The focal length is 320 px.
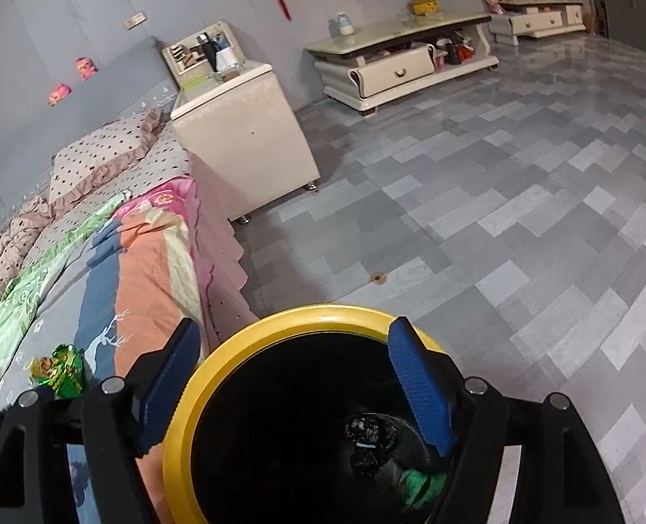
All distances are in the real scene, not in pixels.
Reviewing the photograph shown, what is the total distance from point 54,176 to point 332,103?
6.490 feet

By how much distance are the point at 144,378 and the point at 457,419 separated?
0.09m

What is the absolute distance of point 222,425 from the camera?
29.4cm

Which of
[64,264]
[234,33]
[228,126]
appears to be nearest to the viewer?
[64,264]

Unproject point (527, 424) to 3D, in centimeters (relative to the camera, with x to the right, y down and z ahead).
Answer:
(6.2, 4.9, 7.1)

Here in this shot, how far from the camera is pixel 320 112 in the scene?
2.08m

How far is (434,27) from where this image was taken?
5.081 ft

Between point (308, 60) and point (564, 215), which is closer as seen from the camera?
point (564, 215)

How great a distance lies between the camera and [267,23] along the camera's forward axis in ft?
5.82

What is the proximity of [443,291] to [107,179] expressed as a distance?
1642 mm

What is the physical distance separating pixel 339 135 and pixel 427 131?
1.703 feet

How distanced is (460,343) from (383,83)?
1.59 metres

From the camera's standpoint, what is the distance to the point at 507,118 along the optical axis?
4.493 feet

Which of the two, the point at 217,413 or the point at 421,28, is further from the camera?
the point at 421,28

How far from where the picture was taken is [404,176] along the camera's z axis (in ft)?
4.29

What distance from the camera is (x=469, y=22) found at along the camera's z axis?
155.5 cm

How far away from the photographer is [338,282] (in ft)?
3.42

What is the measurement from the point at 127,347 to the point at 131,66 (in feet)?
6.40

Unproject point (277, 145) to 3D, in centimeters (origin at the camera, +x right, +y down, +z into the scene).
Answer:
(-18.5, -48.2, 124.4)

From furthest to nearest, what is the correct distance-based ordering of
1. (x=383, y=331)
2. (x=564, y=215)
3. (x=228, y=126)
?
(x=228, y=126) → (x=564, y=215) → (x=383, y=331)

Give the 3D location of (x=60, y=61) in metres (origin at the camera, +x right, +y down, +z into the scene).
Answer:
(-1.851, -1.413, 1.326)

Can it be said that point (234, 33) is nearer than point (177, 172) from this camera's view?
No

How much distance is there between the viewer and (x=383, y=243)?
3.592ft
